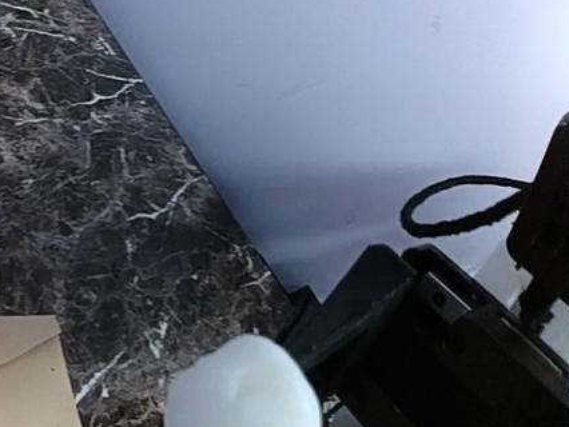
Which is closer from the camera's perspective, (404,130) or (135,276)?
(135,276)

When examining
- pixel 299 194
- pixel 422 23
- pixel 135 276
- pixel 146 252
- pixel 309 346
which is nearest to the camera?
pixel 309 346

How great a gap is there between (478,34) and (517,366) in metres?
0.56

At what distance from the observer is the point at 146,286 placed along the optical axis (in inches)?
17.37

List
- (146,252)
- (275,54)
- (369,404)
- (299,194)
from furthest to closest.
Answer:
(299,194) > (275,54) > (146,252) > (369,404)

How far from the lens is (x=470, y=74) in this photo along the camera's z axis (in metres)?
0.58

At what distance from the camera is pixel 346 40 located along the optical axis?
0.62m

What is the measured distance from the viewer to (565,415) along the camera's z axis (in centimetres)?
11.1

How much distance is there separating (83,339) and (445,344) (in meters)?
0.30

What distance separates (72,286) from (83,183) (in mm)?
123

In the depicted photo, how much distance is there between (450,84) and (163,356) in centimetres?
50.2

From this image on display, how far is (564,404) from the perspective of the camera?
11.2 cm

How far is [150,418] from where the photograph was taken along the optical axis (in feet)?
1.18

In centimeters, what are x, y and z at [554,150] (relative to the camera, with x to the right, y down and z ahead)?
(6.7, -1.4, 9.9)

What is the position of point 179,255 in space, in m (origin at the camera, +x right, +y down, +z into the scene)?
(-0.118, 0.048, 0.510)

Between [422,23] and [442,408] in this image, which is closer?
[442,408]

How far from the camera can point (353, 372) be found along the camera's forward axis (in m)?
0.17

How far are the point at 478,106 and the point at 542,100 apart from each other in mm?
96

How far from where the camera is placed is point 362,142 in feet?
2.15

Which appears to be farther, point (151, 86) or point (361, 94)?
point (151, 86)

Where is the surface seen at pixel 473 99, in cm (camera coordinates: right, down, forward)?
(26.7, -15.4, 59.2)

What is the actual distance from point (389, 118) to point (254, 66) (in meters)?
0.22

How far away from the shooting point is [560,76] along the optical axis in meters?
0.54
